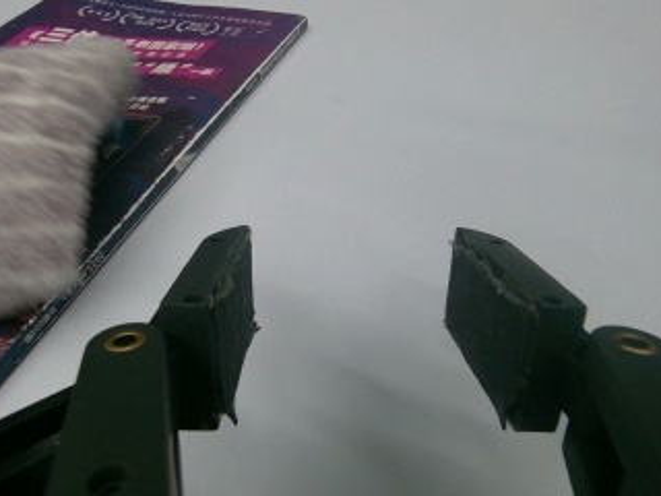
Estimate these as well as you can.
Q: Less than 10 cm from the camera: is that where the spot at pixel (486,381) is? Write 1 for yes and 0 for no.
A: 1
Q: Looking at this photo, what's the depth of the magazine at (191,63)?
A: approximately 24.3 cm
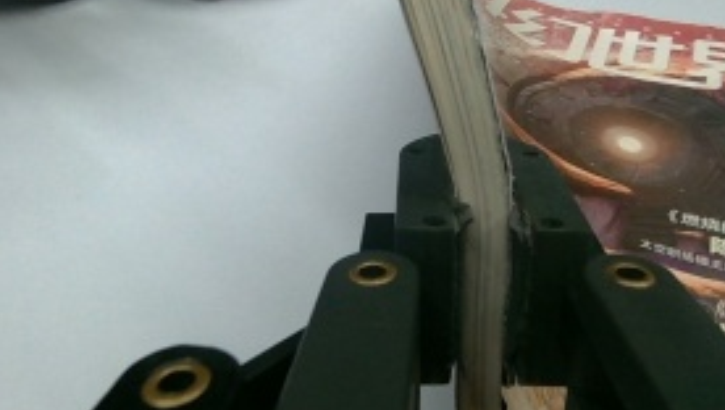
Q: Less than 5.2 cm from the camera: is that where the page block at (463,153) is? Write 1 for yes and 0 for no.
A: 0
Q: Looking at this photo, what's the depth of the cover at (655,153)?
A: approximately 20.3 cm
